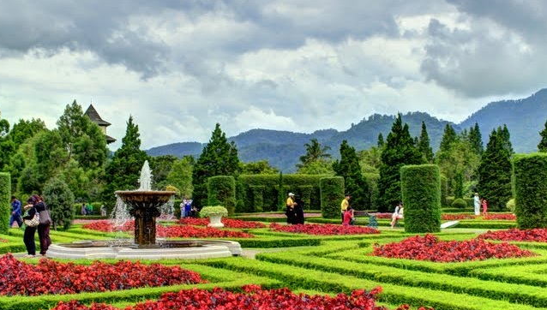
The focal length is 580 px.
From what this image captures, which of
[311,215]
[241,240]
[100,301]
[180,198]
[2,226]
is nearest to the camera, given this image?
[100,301]

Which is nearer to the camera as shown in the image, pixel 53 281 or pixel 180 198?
pixel 53 281

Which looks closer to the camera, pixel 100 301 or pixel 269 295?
pixel 269 295

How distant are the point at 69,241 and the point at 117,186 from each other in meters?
21.0

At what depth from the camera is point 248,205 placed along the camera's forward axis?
45.6m

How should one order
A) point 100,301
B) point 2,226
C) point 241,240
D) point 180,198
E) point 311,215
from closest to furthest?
point 100,301, point 241,240, point 2,226, point 311,215, point 180,198

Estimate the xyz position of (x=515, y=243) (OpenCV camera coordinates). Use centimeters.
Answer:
(555, 203, 1303)

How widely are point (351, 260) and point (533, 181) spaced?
759cm

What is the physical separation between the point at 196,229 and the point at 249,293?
12.9 metres

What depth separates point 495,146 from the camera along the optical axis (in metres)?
42.5

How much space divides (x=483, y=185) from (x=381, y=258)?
33.2m

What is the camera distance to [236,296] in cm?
650

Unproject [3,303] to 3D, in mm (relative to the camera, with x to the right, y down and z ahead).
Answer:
(-3365, 1858, 7290)

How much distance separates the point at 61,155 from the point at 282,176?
16946 millimetres

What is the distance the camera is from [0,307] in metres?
7.26

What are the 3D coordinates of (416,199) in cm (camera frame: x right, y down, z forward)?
(474, 147, 1896)

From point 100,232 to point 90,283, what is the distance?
12.4 metres

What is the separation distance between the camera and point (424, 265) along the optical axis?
394 inches

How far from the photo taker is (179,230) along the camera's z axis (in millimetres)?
18745

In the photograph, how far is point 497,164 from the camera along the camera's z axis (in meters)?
41.0

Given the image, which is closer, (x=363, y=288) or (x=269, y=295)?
(x=269, y=295)

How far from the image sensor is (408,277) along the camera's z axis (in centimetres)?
874

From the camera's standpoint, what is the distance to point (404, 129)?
1580 inches
